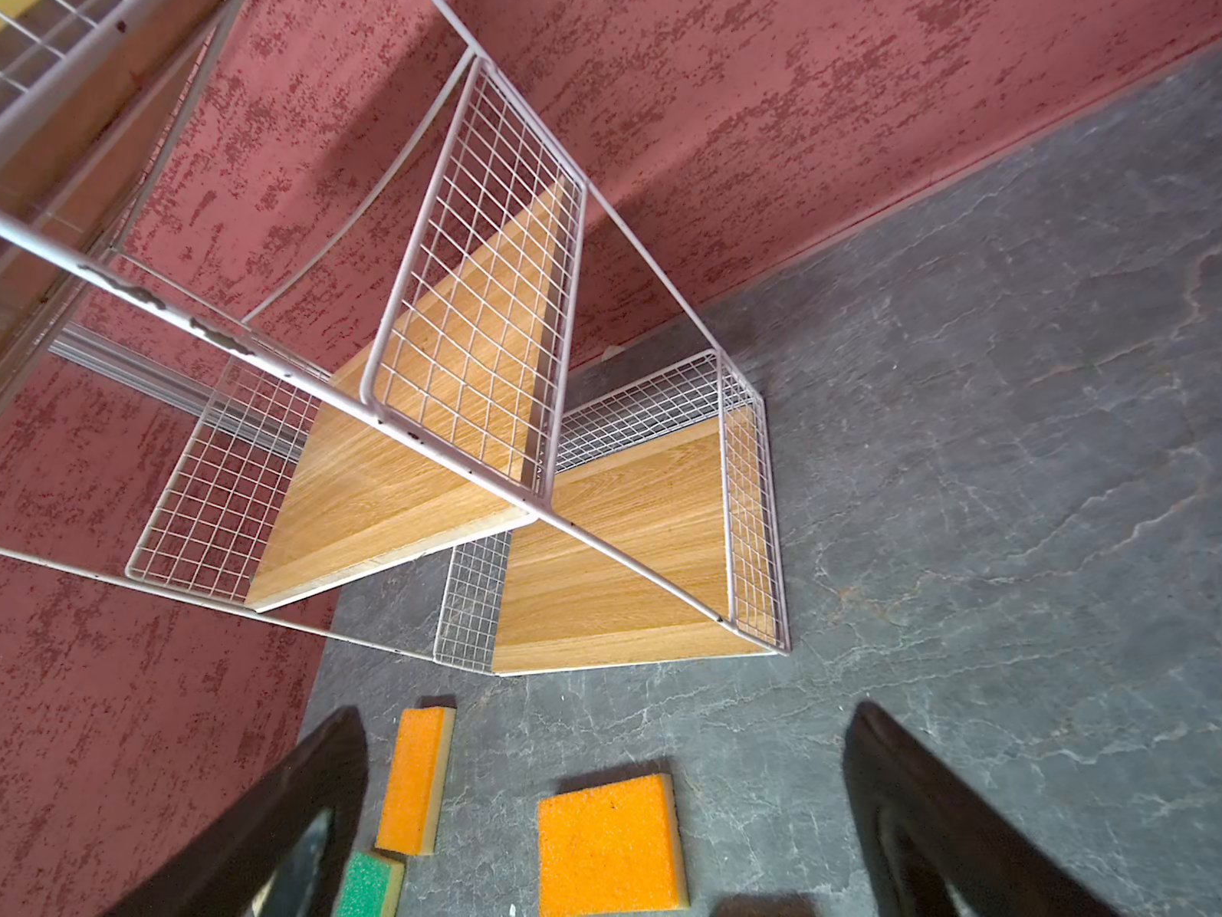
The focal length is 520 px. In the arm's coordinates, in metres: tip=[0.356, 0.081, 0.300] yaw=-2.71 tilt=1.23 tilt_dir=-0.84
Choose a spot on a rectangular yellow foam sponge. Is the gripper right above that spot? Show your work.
Rectangular yellow foam sponge: at (609, 829)
Spot straight below the gripper: (943, 814)
Offset right in the picture: about -0.208 m
Offset up in the picture: about 0.001 m
Picture right, in the arm's axes = (cos(yaw), sin(yaw)) = (cos(-2.71), sin(-2.71)) = (-0.908, -0.418)
Picture up, in the arm's axes = (-sin(yaw), cos(yaw)) = (0.418, -0.908)
Move = offset right * picture right + offset up * picture up = -0.208 * (-0.908, -0.418) + 0.001 * (0.418, -0.908) = (0.189, 0.086) m
Goal = tip + move = (0.356, 0.081) + (0.189, 0.086) = (0.545, 0.167) m
Distance to move = sqrt(0.189^2 + 0.086^2) = 0.208 m
Lined up (within 0.02 m)? 0.208 >= 0.02, so no
